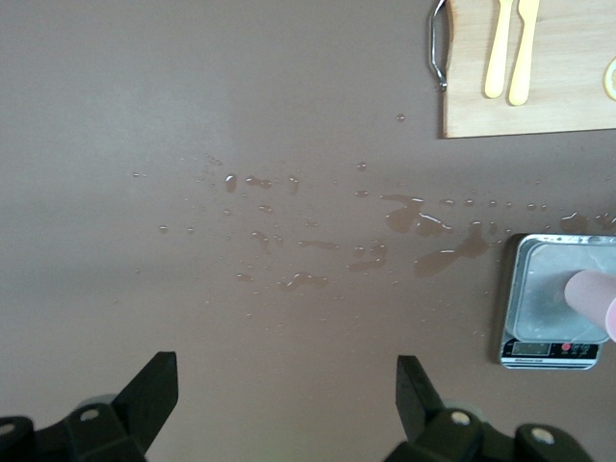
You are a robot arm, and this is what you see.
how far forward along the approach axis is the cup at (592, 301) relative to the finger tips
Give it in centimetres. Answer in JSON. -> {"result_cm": 28}
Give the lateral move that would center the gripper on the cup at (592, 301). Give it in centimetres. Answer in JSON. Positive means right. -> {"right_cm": 35}
